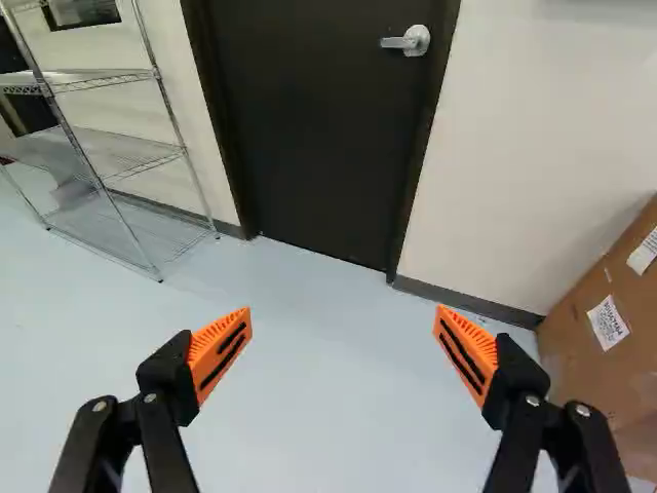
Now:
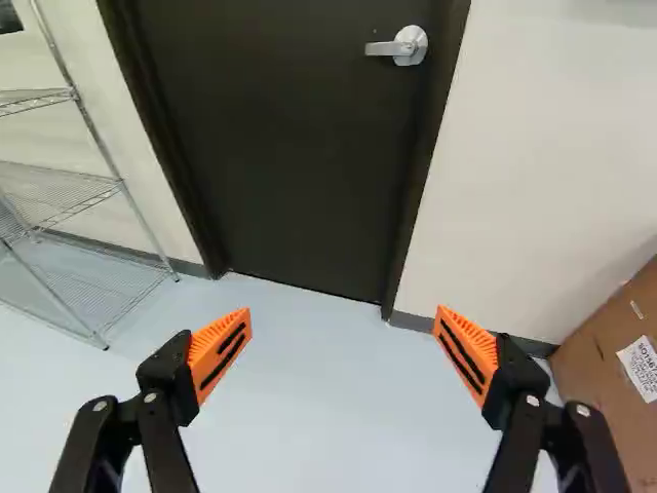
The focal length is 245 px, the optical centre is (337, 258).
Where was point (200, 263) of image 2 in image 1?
[238, 225]
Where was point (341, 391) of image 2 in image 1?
[343, 333]
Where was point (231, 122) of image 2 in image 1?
[273, 102]
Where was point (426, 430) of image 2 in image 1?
[410, 369]
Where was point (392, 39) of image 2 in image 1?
[402, 35]
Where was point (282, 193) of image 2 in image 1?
[309, 164]
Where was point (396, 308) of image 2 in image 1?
[398, 273]
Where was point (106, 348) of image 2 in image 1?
[160, 281]
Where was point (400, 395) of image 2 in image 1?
[393, 342]
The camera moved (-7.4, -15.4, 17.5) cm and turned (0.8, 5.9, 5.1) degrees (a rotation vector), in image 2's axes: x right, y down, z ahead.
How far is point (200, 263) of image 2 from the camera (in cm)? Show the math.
Match in image 1: (238, 225)
Lens distortion: small
With the camera's turn undone = (238, 225) rotated by (-0.8, -5.9, -5.1) degrees = (205, 237)
Shift in y = 237 - 263 = -26 px
Pixels from centre = 237 - 258 = -21 px
Depth = (focal length * move down - pixels from centre * move ahead) / shift = (245 * (-15.4) - (-21) * 17.5) / (-26) = (-3773 - (-367.5)) / (-26) = -3405.5 / (-26) = 131.0 cm
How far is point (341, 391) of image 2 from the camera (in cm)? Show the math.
Match in image 1: (343, 333)
Lens distortion: small
With the camera's turn undone = (343, 333) rotated by (-0.8, -5.9, -5.1) degrees = (325, 337)
Shift in y = 337 - 391 = -54 px
Pixels from centre = 337 - 258 = 79 px
Depth = (focal length * move down - pixels from centre * move ahead) / shift = (245 * (-15.4) - 79 * 17.5) / (-54) = (-3773 - 1382.5) / (-54) = -5155.5 / (-54) = 95.5 cm
